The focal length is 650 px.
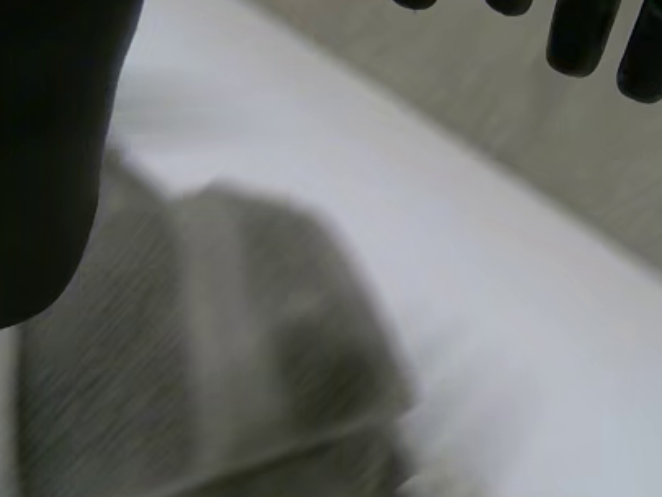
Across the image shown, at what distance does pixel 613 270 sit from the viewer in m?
0.56

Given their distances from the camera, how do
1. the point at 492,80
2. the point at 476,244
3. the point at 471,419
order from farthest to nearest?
the point at 492,80 > the point at 476,244 > the point at 471,419

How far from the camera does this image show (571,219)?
24.53 inches

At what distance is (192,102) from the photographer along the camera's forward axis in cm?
53.4

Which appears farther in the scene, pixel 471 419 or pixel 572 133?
pixel 572 133

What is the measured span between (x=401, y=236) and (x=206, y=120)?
0.601 ft

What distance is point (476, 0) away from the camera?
25.65 inches

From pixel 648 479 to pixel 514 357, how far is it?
100 millimetres

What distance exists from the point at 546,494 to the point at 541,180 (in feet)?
1.35

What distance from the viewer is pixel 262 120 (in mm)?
557

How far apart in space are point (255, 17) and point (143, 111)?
35.3 centimetres

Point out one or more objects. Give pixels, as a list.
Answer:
- towel (182, 419)

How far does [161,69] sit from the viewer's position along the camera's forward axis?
1.862 ft

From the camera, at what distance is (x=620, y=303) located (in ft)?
1.68

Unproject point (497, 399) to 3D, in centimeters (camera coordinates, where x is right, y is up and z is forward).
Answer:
(9.4, -8.5, 35.6)

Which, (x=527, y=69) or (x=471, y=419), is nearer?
(x=471, y=419)

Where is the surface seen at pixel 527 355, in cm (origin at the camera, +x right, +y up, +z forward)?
(12.4, -6.8, 40.0)

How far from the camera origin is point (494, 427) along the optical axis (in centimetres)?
33.7
